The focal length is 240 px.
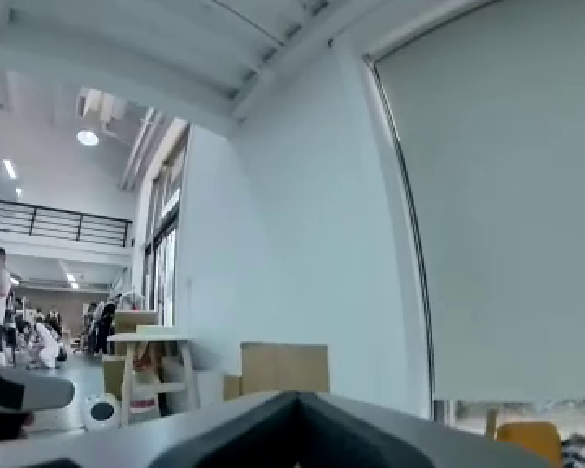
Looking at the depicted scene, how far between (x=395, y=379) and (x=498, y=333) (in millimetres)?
417

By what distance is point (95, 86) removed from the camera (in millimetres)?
1370

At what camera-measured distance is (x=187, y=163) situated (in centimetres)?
308.7

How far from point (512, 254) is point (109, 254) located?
7947 mm

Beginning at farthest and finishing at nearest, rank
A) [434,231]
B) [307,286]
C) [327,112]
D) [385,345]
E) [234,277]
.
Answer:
[234,277] → [327,112] → [307,286] → [434,231] → [385,345]

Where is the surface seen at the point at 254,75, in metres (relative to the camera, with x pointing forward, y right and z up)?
(1.855, -0.303, 1.296)

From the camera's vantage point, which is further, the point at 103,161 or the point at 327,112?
the point at 103,161

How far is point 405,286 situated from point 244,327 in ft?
3.433

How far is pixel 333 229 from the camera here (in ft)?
3.658

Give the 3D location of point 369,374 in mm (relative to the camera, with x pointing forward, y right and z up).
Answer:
(816, 300, -531)

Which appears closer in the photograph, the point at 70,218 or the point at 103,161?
the point at 70,218

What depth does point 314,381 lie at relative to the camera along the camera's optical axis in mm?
970

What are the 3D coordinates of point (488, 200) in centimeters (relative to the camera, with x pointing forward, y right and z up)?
(81.5, 75.8, 15.3)

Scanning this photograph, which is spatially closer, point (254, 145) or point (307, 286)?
point (307, 286)

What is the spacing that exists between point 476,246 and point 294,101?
1366 millimetres

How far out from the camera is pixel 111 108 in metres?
4.614

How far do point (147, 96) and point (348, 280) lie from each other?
1.885 meters

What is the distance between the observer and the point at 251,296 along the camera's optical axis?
147.7 centimetres

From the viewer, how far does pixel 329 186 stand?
1.195 meters

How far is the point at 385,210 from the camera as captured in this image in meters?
0.909

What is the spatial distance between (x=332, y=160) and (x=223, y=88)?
4.539 feet

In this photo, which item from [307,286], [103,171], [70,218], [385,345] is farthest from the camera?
[103,171]

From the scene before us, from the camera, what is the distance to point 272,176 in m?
1.567
